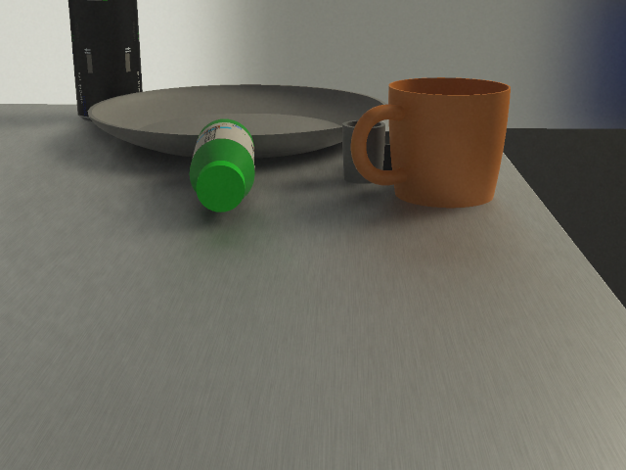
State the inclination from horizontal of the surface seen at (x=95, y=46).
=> ~90°.
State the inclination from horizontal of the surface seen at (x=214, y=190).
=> ~90°.
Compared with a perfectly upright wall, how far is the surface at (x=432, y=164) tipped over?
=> ~6°.
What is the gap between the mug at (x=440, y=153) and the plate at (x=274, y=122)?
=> ~3 inches.
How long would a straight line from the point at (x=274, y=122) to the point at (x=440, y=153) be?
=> ~12 inches.
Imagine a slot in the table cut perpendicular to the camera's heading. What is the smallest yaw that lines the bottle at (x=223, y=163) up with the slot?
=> ~86°.
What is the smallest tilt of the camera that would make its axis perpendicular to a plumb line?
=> ~18°.
